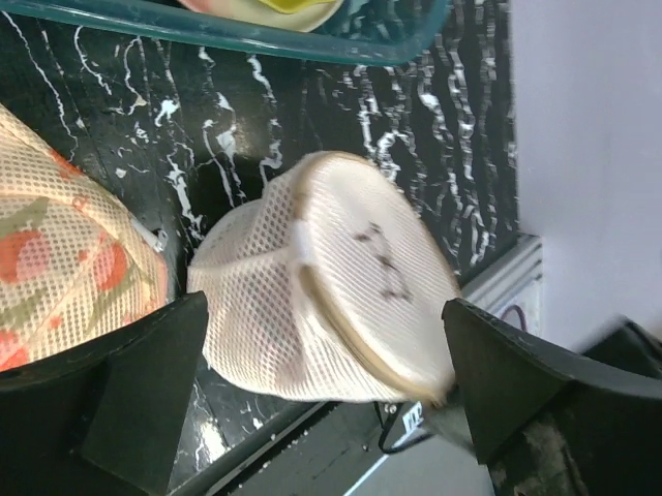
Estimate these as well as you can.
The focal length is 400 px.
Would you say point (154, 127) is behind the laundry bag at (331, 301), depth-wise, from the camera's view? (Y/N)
Y
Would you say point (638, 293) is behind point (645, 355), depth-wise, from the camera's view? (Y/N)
Y
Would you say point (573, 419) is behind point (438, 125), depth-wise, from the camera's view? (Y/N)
N
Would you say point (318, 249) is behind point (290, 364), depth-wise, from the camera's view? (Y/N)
N
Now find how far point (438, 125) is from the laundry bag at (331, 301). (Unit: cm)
around 32.8 centimeters
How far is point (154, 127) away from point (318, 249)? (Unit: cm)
around 15.4 centimeters
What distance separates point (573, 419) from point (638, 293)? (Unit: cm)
around 67.3 centimeters
